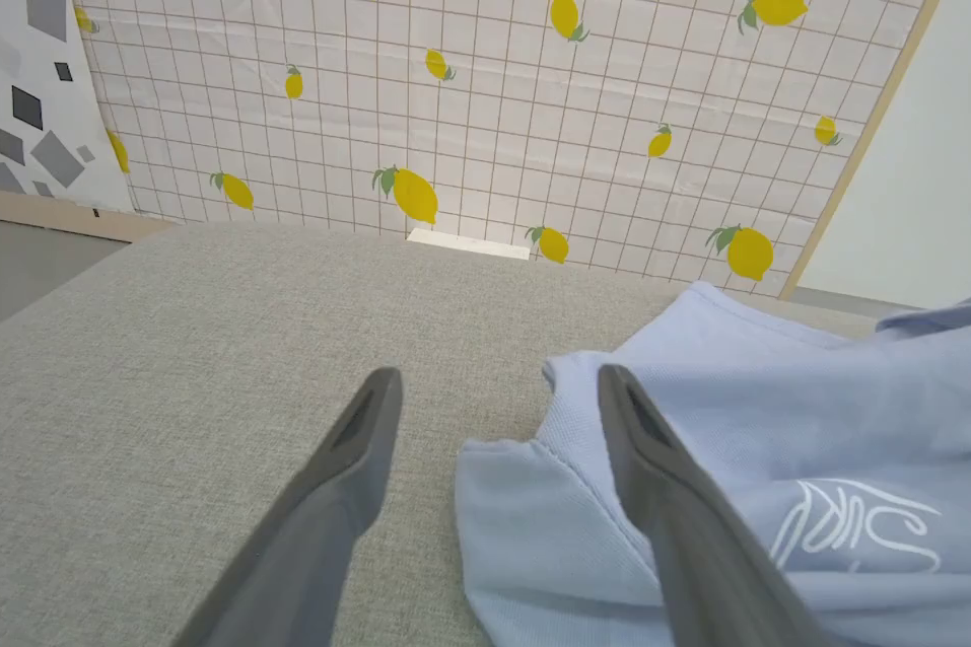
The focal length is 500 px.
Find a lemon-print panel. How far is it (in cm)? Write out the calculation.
Pixel: (492, 123)
Opposite edges: (125, 148), (857, 148)
Size in the image = 857 - 125 = 732 px
Real size ≈ 123.4 cm
Depth = focal length * real size / size in the image = 500 * 123.4 / 732 = 84.3 cm
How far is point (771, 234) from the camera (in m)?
0.823
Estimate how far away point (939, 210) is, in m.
0.927
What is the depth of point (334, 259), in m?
0.350
